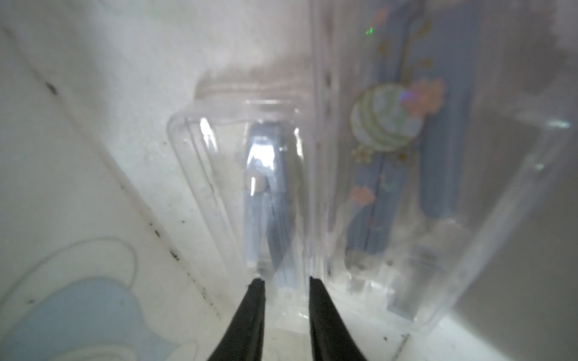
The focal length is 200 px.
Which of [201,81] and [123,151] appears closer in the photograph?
[201,81]

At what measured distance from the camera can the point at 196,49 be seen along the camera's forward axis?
62 millimetres

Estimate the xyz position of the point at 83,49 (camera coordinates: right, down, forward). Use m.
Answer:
(-0.067, -0.040, 0.067)

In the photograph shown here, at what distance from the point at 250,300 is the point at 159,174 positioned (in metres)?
0.069

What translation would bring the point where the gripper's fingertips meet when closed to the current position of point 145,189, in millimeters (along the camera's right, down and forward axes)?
(-74, -45, 10)

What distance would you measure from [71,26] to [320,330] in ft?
0.397

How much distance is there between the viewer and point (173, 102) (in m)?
0.074

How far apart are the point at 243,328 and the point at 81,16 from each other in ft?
0.340

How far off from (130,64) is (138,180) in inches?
2.17

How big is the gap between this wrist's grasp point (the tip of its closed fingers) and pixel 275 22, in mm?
99

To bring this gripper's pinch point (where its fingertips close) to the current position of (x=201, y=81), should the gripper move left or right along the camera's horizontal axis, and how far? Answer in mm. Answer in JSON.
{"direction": "left", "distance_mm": 29}

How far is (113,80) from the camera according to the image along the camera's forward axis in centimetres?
7.1

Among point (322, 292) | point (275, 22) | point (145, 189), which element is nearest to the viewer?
point (275, 22)

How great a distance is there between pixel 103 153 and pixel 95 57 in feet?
0.141

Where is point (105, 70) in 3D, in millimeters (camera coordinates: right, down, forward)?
(-62, -35, 70)

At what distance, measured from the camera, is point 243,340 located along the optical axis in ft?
0.202

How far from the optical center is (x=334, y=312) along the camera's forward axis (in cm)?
7.3

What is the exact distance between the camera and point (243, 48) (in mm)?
60

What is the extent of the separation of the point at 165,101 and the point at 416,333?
17.5 cm

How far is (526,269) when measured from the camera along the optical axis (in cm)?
6.5

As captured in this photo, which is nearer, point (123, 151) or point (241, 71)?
point (241, 71)

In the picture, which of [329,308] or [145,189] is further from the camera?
[145,189]

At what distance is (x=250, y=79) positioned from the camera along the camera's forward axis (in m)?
0.064

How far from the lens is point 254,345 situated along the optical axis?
7.1 cm

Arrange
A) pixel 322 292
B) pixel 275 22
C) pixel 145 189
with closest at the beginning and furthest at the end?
pixel 275 22, pixel 322 292, pixel 145 189

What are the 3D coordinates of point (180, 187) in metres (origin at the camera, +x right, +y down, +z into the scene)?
(-0.053, 0.005, 0.102)
